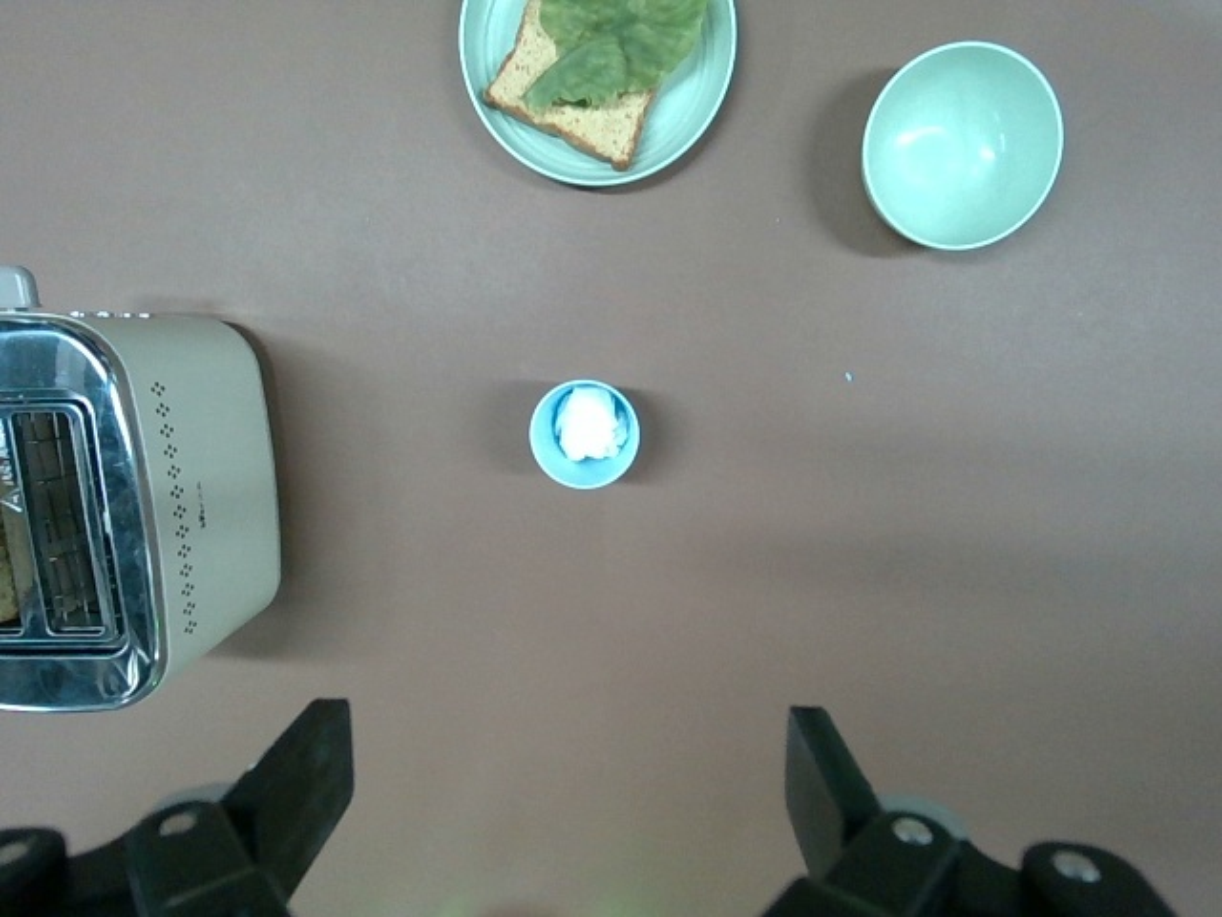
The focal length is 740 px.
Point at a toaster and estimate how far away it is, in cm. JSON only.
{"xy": [138, 469], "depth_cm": 44.1}
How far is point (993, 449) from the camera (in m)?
0.59
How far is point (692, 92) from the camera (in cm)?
54.1
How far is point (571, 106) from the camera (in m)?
0.53
